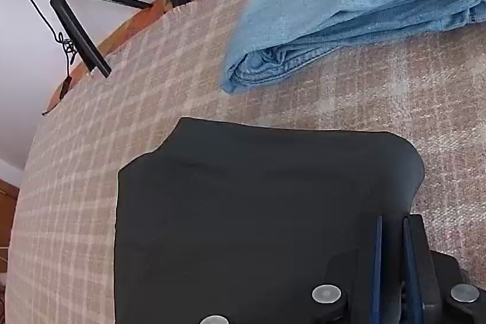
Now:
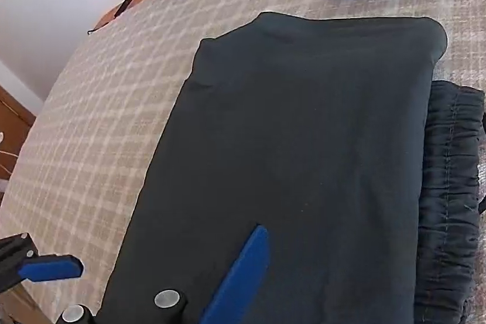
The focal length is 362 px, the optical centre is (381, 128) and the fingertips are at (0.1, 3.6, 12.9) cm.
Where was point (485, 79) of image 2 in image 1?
[467, 222]
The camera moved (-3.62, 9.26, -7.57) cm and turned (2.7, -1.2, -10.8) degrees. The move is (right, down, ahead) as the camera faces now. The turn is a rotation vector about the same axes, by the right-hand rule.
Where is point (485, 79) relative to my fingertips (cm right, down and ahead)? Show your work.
Same point in image 1: (467, 222)
Lens distortion: small
Without the rotation = (467, 222) rotated by (-2.7, 1.2, 10.8) degrees = (455, 256)
Parallax in y = 256 - 79 = 177 px
Pixels from centre = 256 - 128 = 128 px
Depth = (focal length · move down - pixels from centre · move ahead) / parallax = (362 · 9.26 - 128 · (-7.57)) / 177 = (3352.12 - (-968.96)) / 177 = 4321.08 / 177 = 24.4 cm
Right of the camera ≈ 7.3 cm
Down from the camera ≈ -3.4 cm
From the fingertips = (right, down, depth) - fingertips = (7.3, -3.4, 24.4) - (0.1, 3.6, 12.9) = (7.2, -7.0, 11.5) cm
Would closing now pinch that exact spot? no
